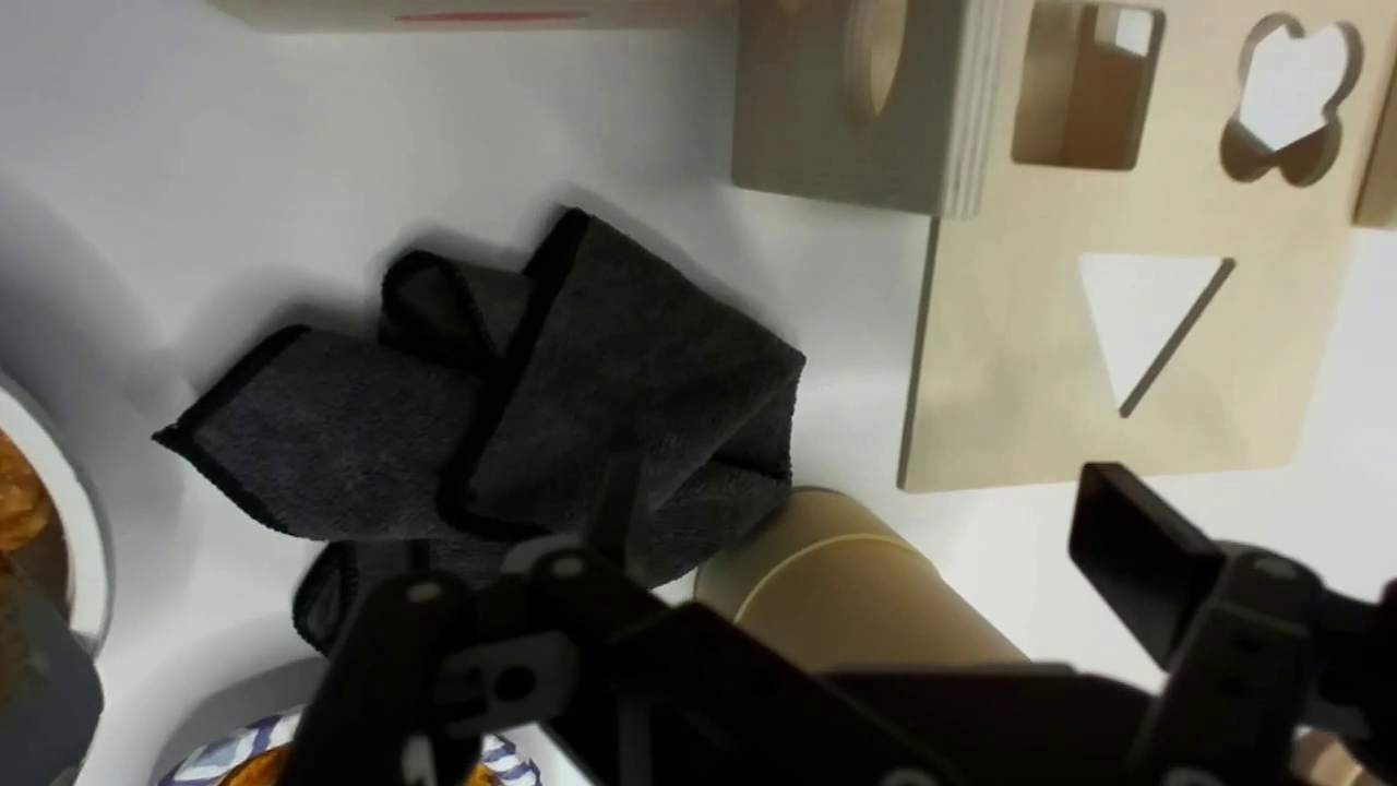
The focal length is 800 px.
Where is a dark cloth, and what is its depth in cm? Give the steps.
Position in the image: (611, 381)
Edges: (282, 329), (789, 471)
Size in pixels = √((789 − 282)² + (471 − 329)²) = 527 px
Physical size ≈ 18.7 cm
Depth = focal length × physical size / size in pixels = 800 × 18.7 / 527 = 28.4 cm
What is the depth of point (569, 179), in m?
0.28
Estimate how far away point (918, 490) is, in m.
0.20
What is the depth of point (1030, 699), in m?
0.09
